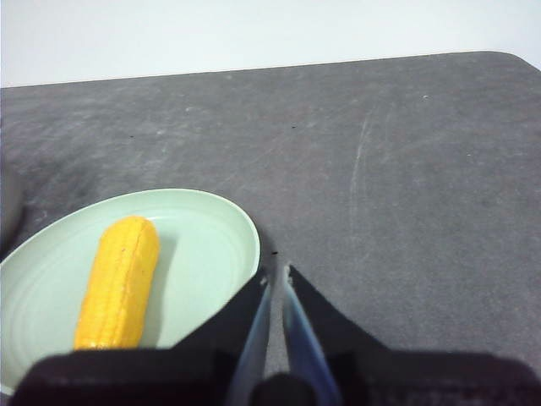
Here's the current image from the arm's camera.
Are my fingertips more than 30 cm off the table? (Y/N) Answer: N.
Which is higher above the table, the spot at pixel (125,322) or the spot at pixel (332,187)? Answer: spot at pixel (125,322)
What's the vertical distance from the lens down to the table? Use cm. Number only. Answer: 21.3
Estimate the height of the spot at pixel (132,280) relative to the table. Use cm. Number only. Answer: 3.5
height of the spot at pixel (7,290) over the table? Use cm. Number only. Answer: 1.7
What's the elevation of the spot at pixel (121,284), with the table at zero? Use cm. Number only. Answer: 3.9
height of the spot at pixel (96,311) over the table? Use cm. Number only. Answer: 3.9
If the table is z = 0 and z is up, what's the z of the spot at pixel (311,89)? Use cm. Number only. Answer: 0.0
